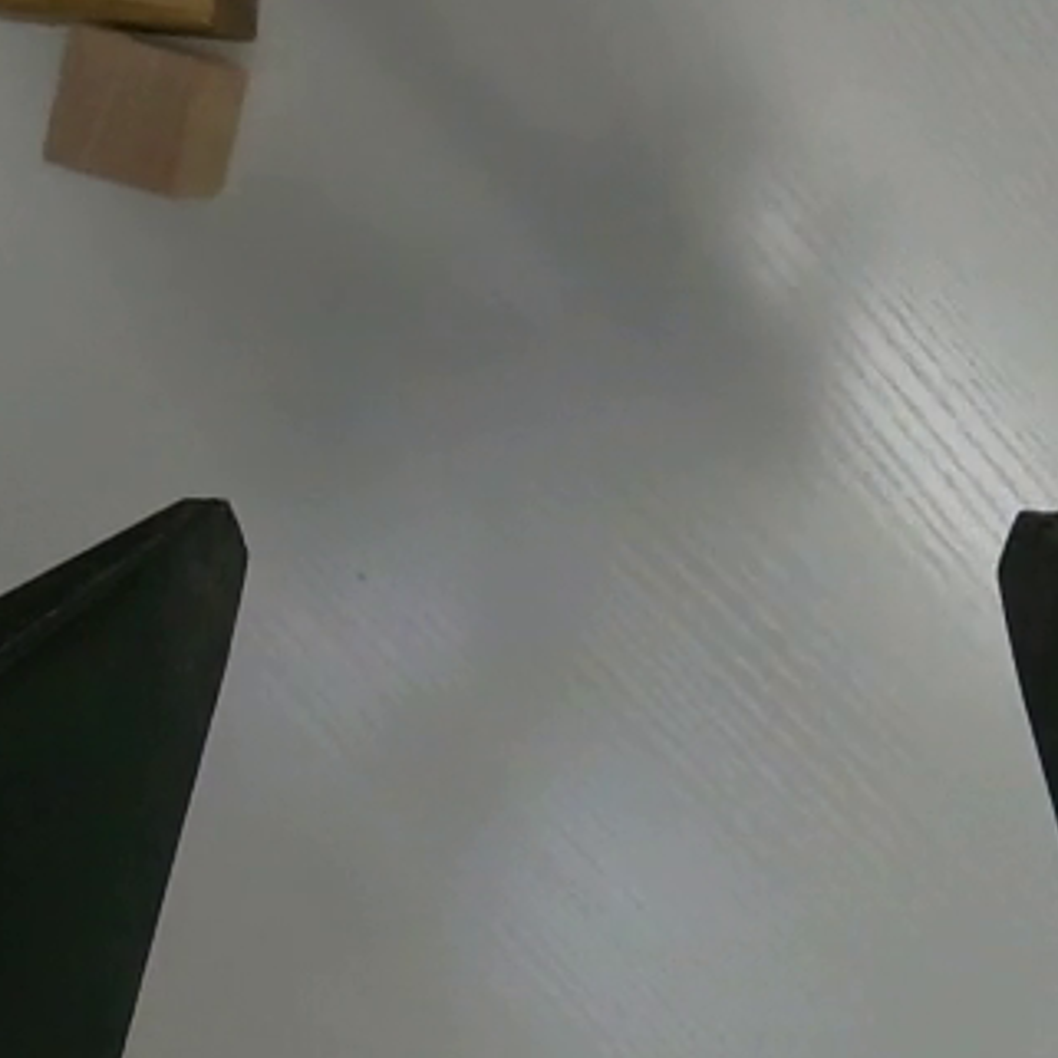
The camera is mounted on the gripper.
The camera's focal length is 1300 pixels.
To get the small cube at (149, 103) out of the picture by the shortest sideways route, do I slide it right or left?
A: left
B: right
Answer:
A
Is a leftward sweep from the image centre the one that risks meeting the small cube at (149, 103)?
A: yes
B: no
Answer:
A
